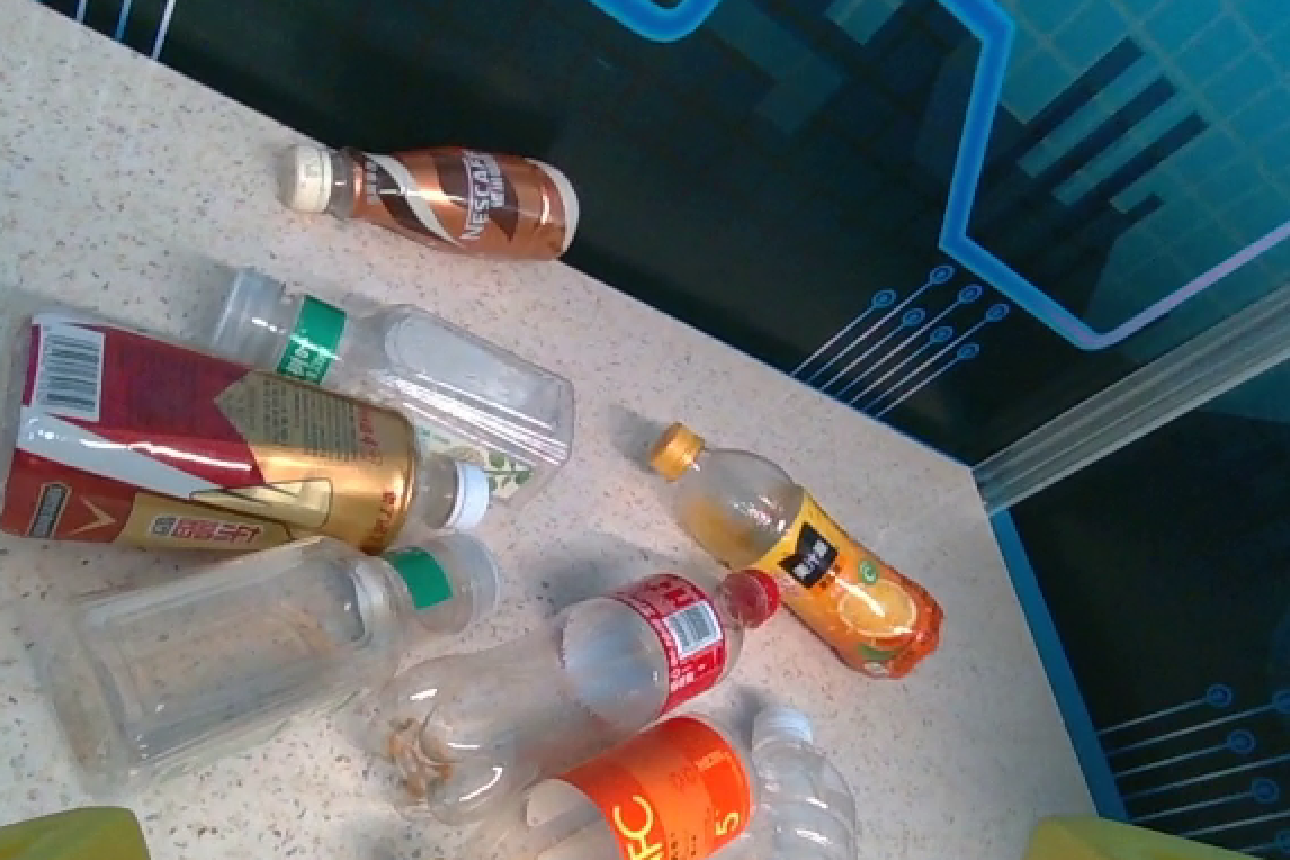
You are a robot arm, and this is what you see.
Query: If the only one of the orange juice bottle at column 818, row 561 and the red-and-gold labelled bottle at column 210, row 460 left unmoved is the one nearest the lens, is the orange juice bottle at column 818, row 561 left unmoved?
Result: no
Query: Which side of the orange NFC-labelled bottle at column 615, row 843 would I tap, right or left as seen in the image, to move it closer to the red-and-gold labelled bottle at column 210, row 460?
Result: right
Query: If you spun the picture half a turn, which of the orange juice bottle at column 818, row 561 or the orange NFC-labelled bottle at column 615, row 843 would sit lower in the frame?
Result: the orange juice bottle
